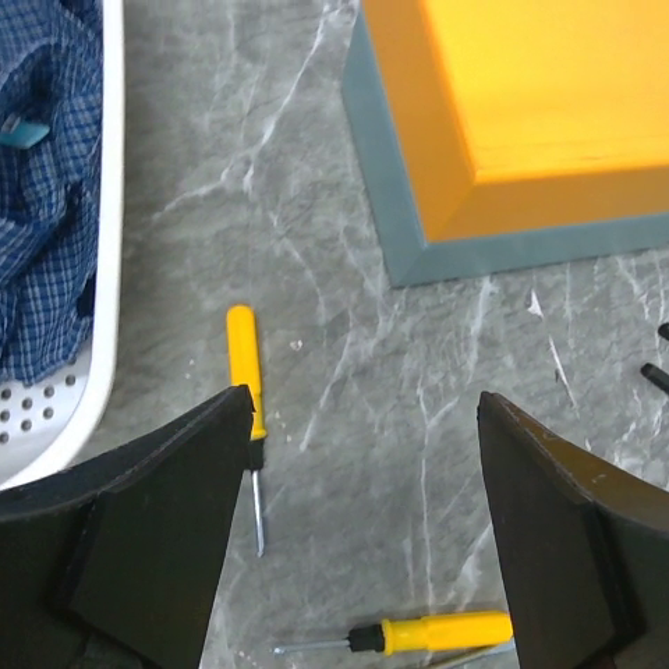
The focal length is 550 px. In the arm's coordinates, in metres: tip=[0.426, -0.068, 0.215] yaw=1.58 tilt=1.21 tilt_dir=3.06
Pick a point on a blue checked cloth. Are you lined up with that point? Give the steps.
Blue checked cloth: at (22, 59)
Where the gripper would land if it went straight down: (298, 463)
Gap right in the picture ≈ -0.161 m
Gap up in the picture ≈ 0.189 m
Picture right, in the arm's axes = (cos(yaw), sin(yaw)) = (cos(1.58), sin(1.58)) = (-0.009, 1.000)
Picture up, in the arm's axes = (-sin(yaw), cos(yaw)) = (-1.000, -0.009)
Move = gap right * picture right + gap up * picture up = -0.161 * (-0.009, 1.000) + 0.189 * (-1.000, -0.009) = (-0.188, -0.163) m
Target = tip + move = (0.426, -0.068) + (-0.188, -0.163) = (0.238, -0.231) m
Length of the move = sqrt((-0.188)^2 + (-0.163)^2) = 0.249 m
Lined up (within 0.02 m)? 0.249 >= 0.02, so no
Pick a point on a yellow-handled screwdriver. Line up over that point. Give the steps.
Yellow-handled screwdriver: at (240, 317)
Where the gripper would land if it went straight down: (298, 463)
Gap right in the picture ≈ -0.042 m
Gap up in the picture ≈ 0.083 m
Picture right, in the arm's axes = (cos(yaw), sin(yaw)) = (cos(1.58), sin(1.58)) = (-0.009, 1.000)
Picture up, in the arm's axes = (-sin(yaw), cos(yaw)) = (-1.000, -0.009)
Move = gap right * picture right + gap up * picture up = -0.042 * (-0.009, 1.000) + 0.083 * (-1.000, -0.009) = (-0.083, -0.043) m
Target = tip + move = (0.426, -0.068) + (-0.083, -0.043) = (0.343, -0.111) m
Length of the move = sqrt((-0.083)^2 + (-0.043)^2) = 0.093 m
Lined up to begin with (within 0.02 m)? 0.093 >= 0.02, so no
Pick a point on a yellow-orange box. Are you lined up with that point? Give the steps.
Yellow-orange box: at (547, 112)
Where the gripper would land if it went straight down: (298, 463)
Gap right in the picture ≈ 0.093 m
Gap up in the picture ≈ 0.154 m
Picture right, in the arm's axes = (cos(yaw), sin(yaw)) = (cos(1.58), sin(1.58)) = (-0.009, 1.000)
Picture up, in the arm's axes = (-sin(yaw), cos(yaw)) = (-1.000, -0.009)
Move = gap right * picture right + gap up * picture up = 0.093 * (-0.009, 1.000) + 0.154 * (-1.000, -0.009) = (-0.155, 0.092) m
Target = tip + move = (0.426, -0.068) + (-0.155, 0.092) = (0.271, 0.024) m
Length of the move = sqrt((-0.155)^2 + 0.092^2) = 0.180 m
Lined up (within 0.02 m)? 0.180 >= 0.02, so no
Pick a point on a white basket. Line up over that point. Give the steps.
White basket: at (7, 438)
Where the gripper would land if it went straight down: (298, 463)
Gap right in the picture ≈ -0.160 m
Gap up in the picture ≈ 0.006 m
Picture right, in the arm's axes = (cos(yaw), sin(yaw)) = (cos(1.58), sin(1.58)) = (-0.009, 1.000)
Picture up, in the arm's axes = (-sin(yaw), cos(yaw)) = (-1.000, -0.009)
Move = gap right * picture right + gap up * picture up = -0.160 * (-0.009, 1.000) + 0.006 * (-1.000, -0.009) = (-0.005, -0.160) m
Target = tip + move = (0.426, -0.068) + (-0.005, -0.160) = (0.421, -0.228) m
Length of the move = sqrt((-0.005)^2 + (-0.160)^2) = 0.160 m
Lined up to begin with (within 0.02 m)? 0.160 >= 0.02, so no
